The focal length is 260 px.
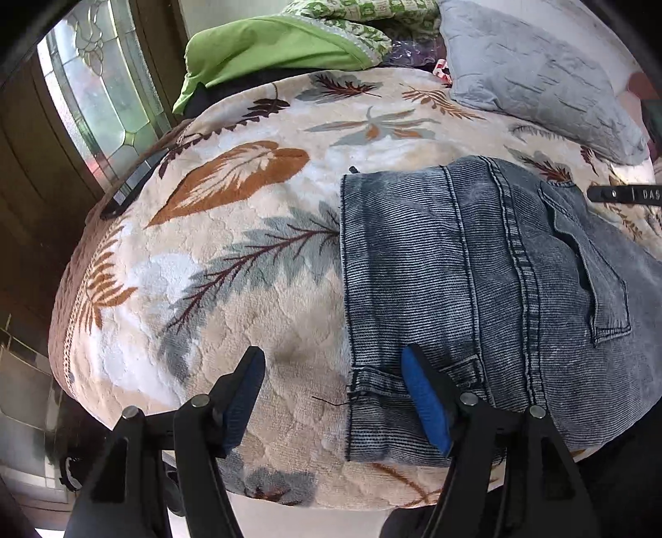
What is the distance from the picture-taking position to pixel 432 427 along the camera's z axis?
7.2 centimetres

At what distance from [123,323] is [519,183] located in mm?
303

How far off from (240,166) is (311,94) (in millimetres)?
252

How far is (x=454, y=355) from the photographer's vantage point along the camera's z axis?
0.347ft

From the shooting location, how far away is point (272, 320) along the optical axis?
0.139 m

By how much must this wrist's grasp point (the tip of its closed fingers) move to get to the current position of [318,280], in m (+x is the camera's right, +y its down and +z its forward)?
(-0.007, -0.037, 0.018)

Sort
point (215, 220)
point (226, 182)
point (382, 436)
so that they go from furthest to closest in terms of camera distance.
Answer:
point (226, 182) → point (215, 220) → point (382, 436)

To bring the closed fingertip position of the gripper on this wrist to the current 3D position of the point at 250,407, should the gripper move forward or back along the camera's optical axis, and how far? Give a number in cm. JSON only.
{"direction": "back", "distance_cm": 4.2}

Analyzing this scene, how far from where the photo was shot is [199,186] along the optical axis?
21.1 centimetres

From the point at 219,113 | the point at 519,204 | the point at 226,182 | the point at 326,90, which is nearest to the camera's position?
the point at 519,204

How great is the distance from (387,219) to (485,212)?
5.8cm

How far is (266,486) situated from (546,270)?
19.9 centimetres

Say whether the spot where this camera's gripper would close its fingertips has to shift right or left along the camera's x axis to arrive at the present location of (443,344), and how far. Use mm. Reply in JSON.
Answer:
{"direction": "right", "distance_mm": 53}

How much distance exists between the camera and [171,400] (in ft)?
0.398

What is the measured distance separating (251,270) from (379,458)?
5.09 inches

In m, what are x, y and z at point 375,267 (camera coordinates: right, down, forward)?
(0.022, -0.008, 0.124)

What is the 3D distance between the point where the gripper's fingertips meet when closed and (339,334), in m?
0.010

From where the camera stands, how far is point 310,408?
0.118 m

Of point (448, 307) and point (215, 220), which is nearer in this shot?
point (448, 307)

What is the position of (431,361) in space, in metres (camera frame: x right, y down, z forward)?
(0.047, 0.036, 0.108)

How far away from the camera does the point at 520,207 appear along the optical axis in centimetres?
11.9

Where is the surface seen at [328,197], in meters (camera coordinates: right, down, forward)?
(-0.001, -0.068, 0.188)

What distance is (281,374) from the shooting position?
126 mm

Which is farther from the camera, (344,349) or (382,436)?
(344,349)

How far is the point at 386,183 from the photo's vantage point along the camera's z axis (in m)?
0.140

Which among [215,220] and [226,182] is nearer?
[215,220]

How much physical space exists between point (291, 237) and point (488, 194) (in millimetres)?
130
